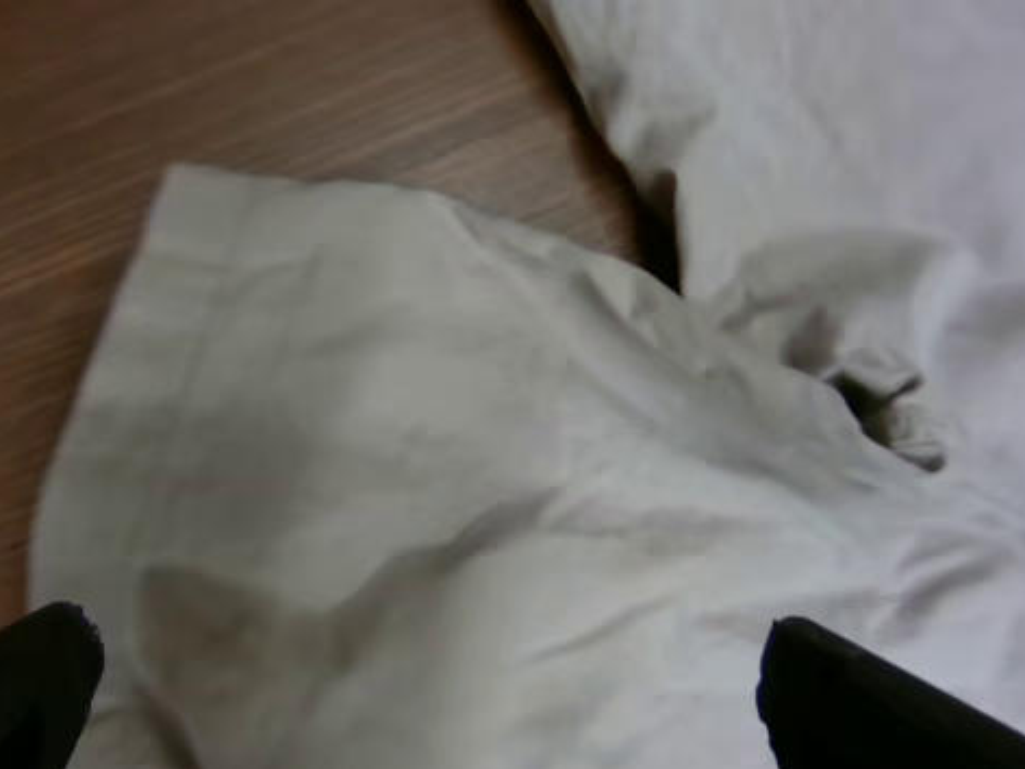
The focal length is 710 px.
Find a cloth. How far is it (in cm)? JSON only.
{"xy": [454, 498], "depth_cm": 24.4}
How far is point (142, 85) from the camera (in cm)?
23.1
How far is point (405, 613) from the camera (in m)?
0.241
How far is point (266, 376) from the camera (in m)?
0.238
